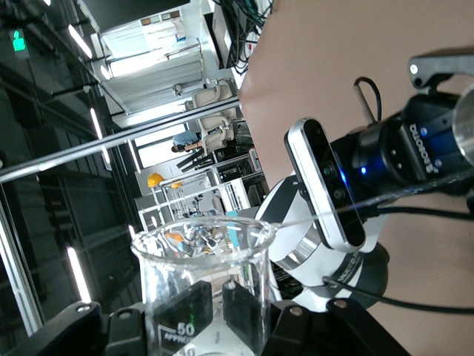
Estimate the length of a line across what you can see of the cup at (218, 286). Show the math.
Real size ≈ 4.4 cm
Opposite edges: (142, 286), (268, 286)
Size in pixels = 268 - 142 = 126 px
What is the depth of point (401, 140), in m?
0.20
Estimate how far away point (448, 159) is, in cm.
17.1
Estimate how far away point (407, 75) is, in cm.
37.3
